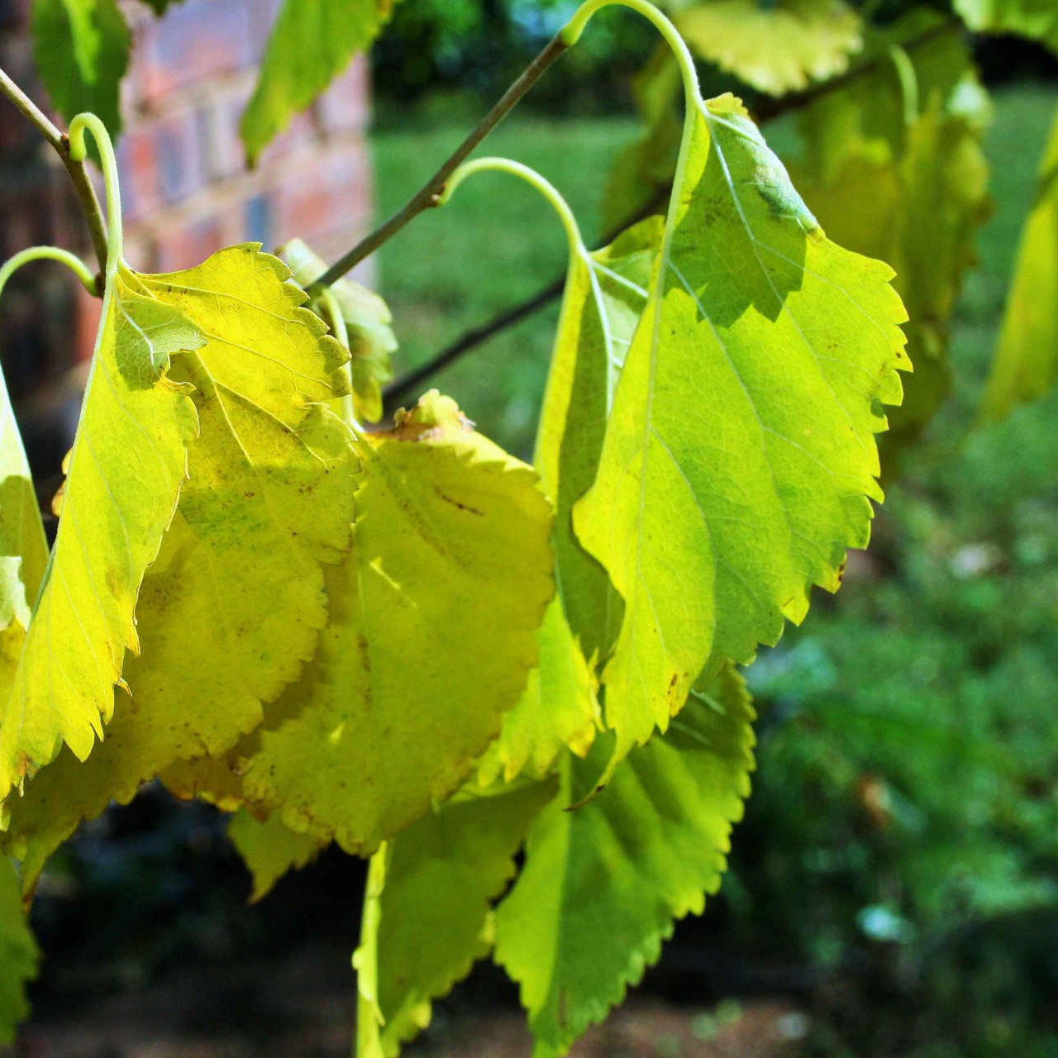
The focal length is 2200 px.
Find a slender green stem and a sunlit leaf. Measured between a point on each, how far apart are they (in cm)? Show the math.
Slender green stem: pixel (443, 172), depth ≈ 33.0 cm
Sunlit leaf: pixel (735, 426), depth ≈ 31.3 cm
Offset across the image ≈ 5.6 cm
Depth offset = 33.0 − 31.3 = 1.7 cm
Straight-line distance = √(offset across the image² + depth offset²) = √(5.6² + 1.7²) = 5.9 cm
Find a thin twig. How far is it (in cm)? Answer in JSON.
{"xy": [612, 234], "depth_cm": 45.2}
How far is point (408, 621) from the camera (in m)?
0.327
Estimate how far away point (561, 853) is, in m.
0.365
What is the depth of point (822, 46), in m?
0.424
